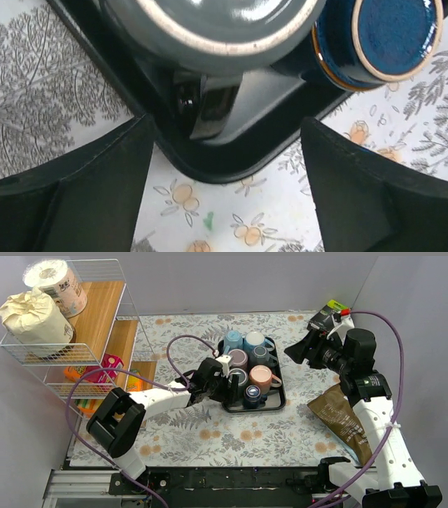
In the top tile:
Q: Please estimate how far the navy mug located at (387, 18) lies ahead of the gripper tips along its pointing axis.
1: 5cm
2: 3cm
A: 2: 3cm
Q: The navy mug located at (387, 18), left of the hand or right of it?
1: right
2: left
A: 1: right
